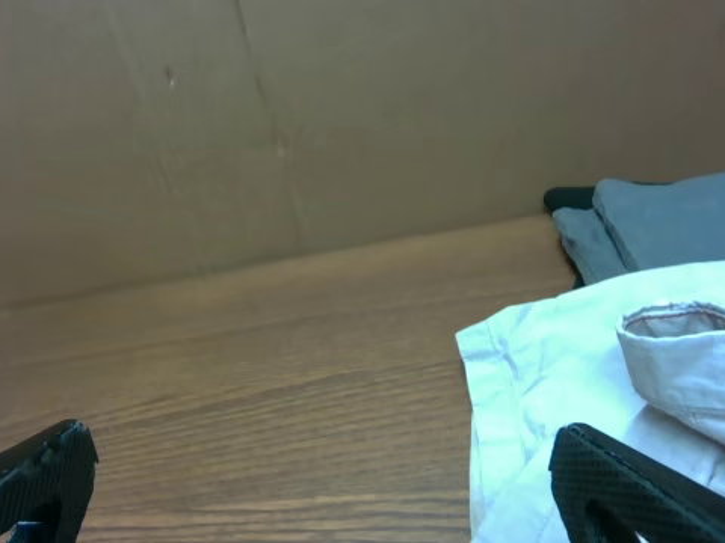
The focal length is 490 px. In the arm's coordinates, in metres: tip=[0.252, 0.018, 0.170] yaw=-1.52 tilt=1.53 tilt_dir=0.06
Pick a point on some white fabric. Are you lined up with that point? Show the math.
White fabric: at (700, 370)
Going straight down, the gripper lands: below the image
Offset right in the image: about 0.148 m
Offset up in the image: about 0.104 m
Image right, in the arm's axes = (cos(yaw), sin(yaw)) = (cos(-1.52), sin(-1.52)) = (0.051, -0.999)
Image up, in the arm's axes = (-sin(yaw), cos(yaw)) = (0.999, 0.051)
Move = offset right * image right + offset up * image up = 0.148 * (0.051, -0.999) + 0.104 * (0.999, 0.051) = (0.111, -0.143) m
Goal = tip + move = (0.252, 0.018) + (0.111, -0.143) = (0.363, -0.125) m
Length of the move = sqrt(0.111^2 + (-0.143)^2) = 0.181 m
Lined up (within 0.02 m)? 0.181 >= 0.02, so no
